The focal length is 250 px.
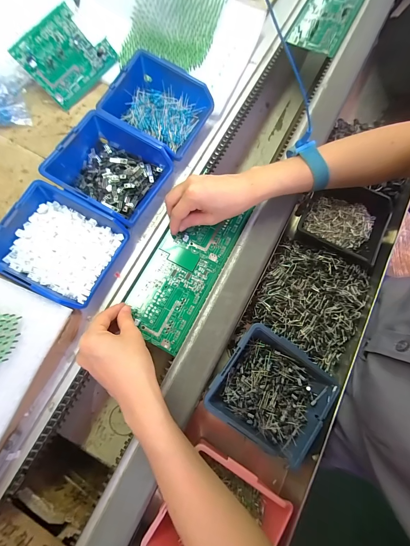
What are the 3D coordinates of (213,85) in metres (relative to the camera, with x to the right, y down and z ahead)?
(0.013, -0.297, 0.395)

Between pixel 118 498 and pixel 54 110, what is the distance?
0.545 metres

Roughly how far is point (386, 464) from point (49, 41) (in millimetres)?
652

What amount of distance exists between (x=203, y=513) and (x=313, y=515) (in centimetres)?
28.0

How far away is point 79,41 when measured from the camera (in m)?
0.386

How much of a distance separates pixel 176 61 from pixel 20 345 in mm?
489

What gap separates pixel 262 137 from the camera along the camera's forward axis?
1.727 ft

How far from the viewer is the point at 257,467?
34.7cm

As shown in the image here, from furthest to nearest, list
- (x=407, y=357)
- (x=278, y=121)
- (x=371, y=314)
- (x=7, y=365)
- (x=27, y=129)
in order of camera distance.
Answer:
(x=278, y=121) > (x=27, y=129) > (x=371, y=314) > (x=7, y=365) > (x=407, y=357)

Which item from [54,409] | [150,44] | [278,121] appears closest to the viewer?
[54,409]

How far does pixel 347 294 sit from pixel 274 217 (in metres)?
0.151

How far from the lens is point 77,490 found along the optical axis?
1.192 feet

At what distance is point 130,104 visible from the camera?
36.4 cm

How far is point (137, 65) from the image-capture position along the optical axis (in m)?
0.366

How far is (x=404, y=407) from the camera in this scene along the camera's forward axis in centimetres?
20.9

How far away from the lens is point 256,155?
51.3 centimetres

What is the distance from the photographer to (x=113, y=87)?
34.4 cm

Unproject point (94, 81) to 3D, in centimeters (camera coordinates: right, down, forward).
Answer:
(-18.3, -31.7, 41.0)

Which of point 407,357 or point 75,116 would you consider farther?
point 75,116

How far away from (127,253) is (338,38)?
539 millimetres

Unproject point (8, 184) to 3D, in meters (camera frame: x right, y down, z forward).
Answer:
(-0.288, -0.130, 0.362)

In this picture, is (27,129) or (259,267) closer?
(259,267)

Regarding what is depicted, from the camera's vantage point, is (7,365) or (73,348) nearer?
(7,365)
